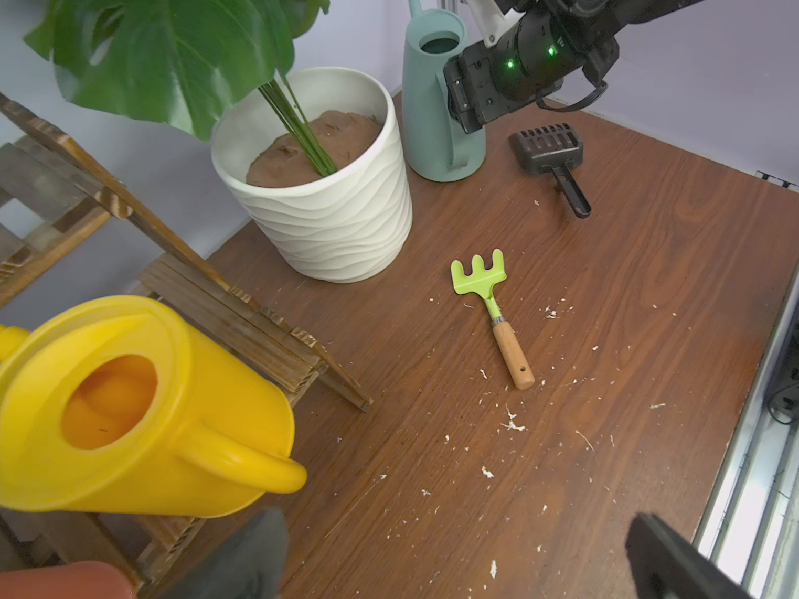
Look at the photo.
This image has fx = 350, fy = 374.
Please estimate the fingertips' distance from the wooden handle located at (509, 345). (Unit: millimetres) 360 mm
How far is it, along the gripper's heading, from the fingertips to the yellow can, in millimetres? 70 mm
Which side would I find the yellow can on relative to my fingers, left or right? left
